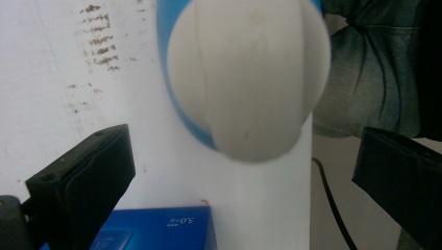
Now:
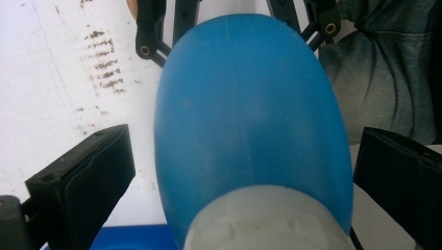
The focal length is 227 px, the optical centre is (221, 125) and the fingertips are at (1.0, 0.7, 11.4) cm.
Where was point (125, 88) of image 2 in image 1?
[120, 65]
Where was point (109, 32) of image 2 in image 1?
[106, 7]
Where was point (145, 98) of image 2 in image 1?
[140, 77]
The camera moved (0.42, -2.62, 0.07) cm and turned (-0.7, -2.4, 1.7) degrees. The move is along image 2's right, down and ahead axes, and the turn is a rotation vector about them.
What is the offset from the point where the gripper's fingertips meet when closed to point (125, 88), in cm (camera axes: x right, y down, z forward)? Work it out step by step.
Same point in image 1: (120, 65)
Lens distortion: small
With the camera's turn undone = (120, 65) rotated by (0.7, 2.4, -1.7) degrees = (129, 66)
Shift in y = 66 - 88 = -22 px
Pixels from centre = 66 - 125 = -59 px
Depth = (focal length × move down - pixels from centre × move ahead) / shift = (227 × (-2.62) - (-59) × 0.07) / (-22) = (-594.74 - (-4.13)) / (-22) = -590.61 / (-22) = 26.8 cm
Right of the camera = (x - centre x) × depth / focal length = (125 - 221) × 26.8 / 227 = -11.3 cm
Down from the camera = (y - centre y) × depth / focal length = (88 - 125) × 26.8 / 227 = -4.4 cm
Offset = (right, down, depth) - fingertips = (-11.3, -4.4, 26.8) - (1.0, 0.7, 11.4) = (-12.3, -5.1, 15.4) cm
Between the fingers? no
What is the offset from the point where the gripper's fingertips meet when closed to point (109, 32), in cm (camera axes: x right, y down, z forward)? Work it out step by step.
Same point in image 1: (106, 7)
Lens distortion: small
With the camera's turn undone = (106, 7) rotated by (0.7, 2.4, -1.7) degrees = (114, 9)
Shift in y = 9 - 32 = -23 px
Pixels from centre = 9 - 125 = -116 px
Depth = (focal length × move down - pixels from centre × move ahead) / shift = (227 × (-2.62) - (-116) × 0.07) / (-23) = (-594.74 - (-8.12)) / (-23) = -586.62 / (-23) = 25.5 cm
Right of the camera = (x - centre x) × depth / focal length = (109 - 221) × 25.5 / 227 = -12.6 cm
Down from the camera = (y - centre y) × depth / focal length = (32 - 125) × 25.5 / 227 = -10.4 cm
Offset = (right, down, depth) - fingertips = (-12.6, -10.4, 25.5) - (1.0, 0.7, 11.4) = (-13.6, -11.1, 14.1) cm
Between the fingers? no
